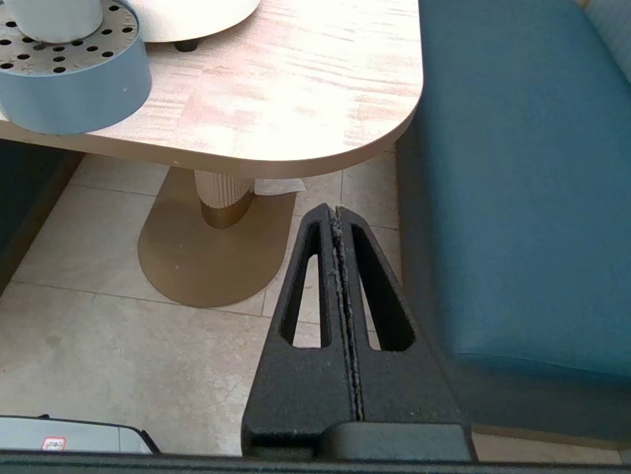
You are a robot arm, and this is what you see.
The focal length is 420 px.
range the surface at column 524, row 122 to the surface at column 521, row 124 - 0.9 centimetres
camera distance difference the surface at column 124, row 225 vs the surface at column 180, row 82 - 73.9 centimetres
the surface at column 96, row 170 vs the surface at column 524, row 122 nearer - The surface at column 524, row 122
